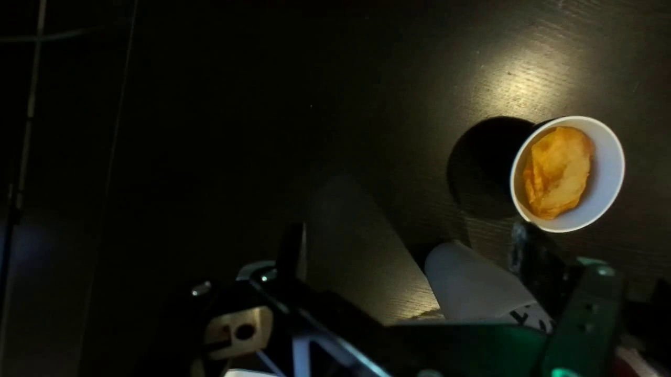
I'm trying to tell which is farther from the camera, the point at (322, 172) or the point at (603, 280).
the point at (322, 172)
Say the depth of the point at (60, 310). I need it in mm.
586 millimeters
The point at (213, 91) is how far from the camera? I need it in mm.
399 millimeters
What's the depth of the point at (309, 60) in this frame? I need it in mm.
398 millimeters
